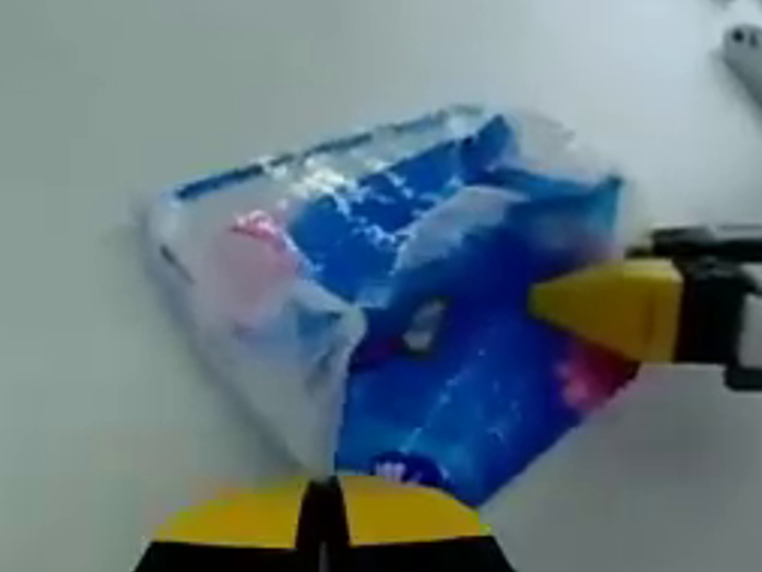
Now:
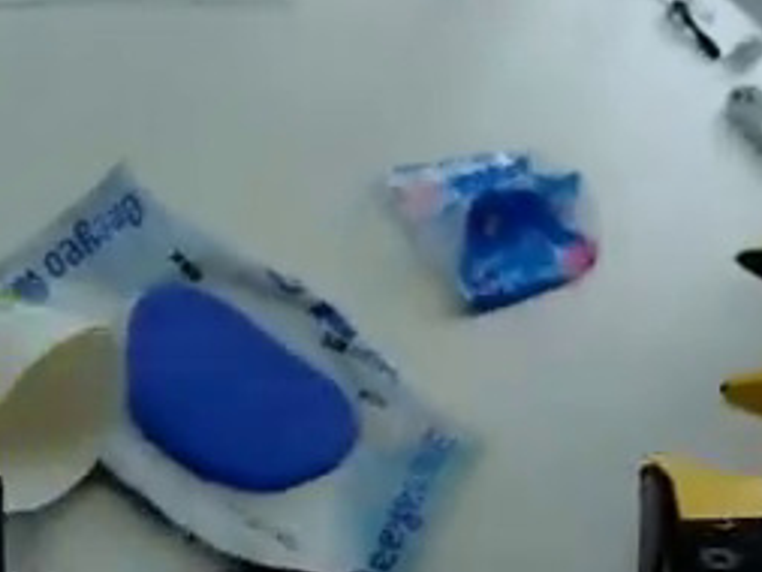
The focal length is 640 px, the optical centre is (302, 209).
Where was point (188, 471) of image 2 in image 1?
out of view
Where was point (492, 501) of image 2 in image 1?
out of view
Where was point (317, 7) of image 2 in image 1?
out of view
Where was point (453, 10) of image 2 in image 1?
out of view
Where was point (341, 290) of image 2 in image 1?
out of view
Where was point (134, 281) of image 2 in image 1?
out of view
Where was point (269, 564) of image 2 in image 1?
out of view
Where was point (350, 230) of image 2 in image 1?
[0, 339]
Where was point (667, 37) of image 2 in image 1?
out of view
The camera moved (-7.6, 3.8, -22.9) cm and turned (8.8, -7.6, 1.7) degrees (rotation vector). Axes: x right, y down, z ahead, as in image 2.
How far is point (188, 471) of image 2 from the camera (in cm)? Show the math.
In image 1: out of view, so can't triangulate
Estimated depth ~ 23.1 cm
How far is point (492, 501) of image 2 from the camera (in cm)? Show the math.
In image 1: out of view, so can't triangulate
Estimated depth ~ 26.9 cm
